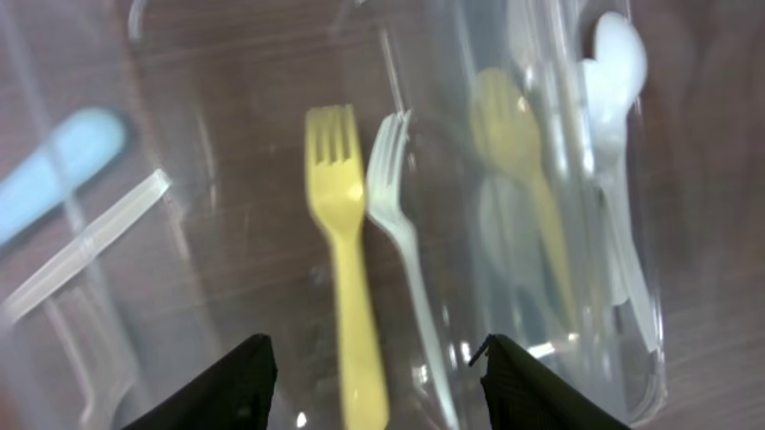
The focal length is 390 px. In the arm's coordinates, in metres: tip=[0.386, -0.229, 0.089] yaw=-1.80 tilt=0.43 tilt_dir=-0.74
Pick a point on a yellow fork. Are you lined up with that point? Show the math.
Yellow fork: at (332, 153)
Spot straight below the gripper: (335, 268)
Gap right in the image ≈ -0.001 m
Gap up in the image ≈ 0.055 m
Image right, in the arm's axes = (cos(yaw), sin(yaw)) = (cos(-1.80), sin(-1.80)) = (-0.227, -0.974)
Image up, in the arm's axes = (-sin(yaw), cos(yaw)) = (0.974, -0.227)
Move = gap right · image right + gap up · image up = -0.001 · (-0.227, -0.974) + 0.055 · (0.974, -0.227) = (0.054, -0.012) m
New position = tip + move = (0.386, -0.229) + (0.054, -0.012) = (0.440, -0.241) m
Length of the move = √(0.054² + (-0.012)²) = 0.055 m
Lined up (within 0.02 m)? 0.055 ≥ 0.02, so no
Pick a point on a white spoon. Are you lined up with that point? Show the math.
White spoon: at (617, 69)
Spot straight below the gripper: (335, 268)
Gap right in the image ≈ 0.156 m
Gap up in the image ≈ 0.105 m
Image right, in the arm's axes = (cos(yaw), sin(yaw)) = (cos(-1.80), sin(-1.80)) = (-0.227, -0.974)
Image up, in the arm's axes = (-sin(yaw), cos(yaw)) = (0.974, -0.227)
Move = gap right · image right + gap up · image up = 0.156 · (-0.227, -0.974) + 0.105 · (0.974, -0.227) = (0.067, -0.176) m
New position = tip + move = (0.386, -0.229) + (0.067, -0.176) = (0.453, -0.405) m
Length of the move = √(0.067² + (-0.176)²) = 0.188 m
Lined up (within 0.02 m)? 0.188 ≥ 0.02, so no
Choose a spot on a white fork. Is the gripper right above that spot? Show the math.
White fork: at (386, 161)
Spot straight below the gripper: (335, 268)
Gap right in the image ≈ 0.026 m
Gap up in the image ≈ 0.052 m
Image right, in the arm's axes = (cos(yaw), sin(yaw)) = (cos(-1.80), sin(-1.80)) = (-0.227, -0.974)
Image up, in the arm's axes = (-sin(yaw), cos(yaw)) = (0.974, -0.227)
Move = gap right · image right + gap up · image up = 0.026 · (-0.227, -0.974) + 0.052 · (0.974, -0.227) = (0.045, -0.037) m
New position = tip + move = (0.386, -0.229) + (0.045, -0.037) = (0.431, -0.266) m
Length of the move = √(0.045² + (-0.037)²) = 0.058 m
Lined up (within 0.02 m)? 0.058 ≥ 0.02, so no
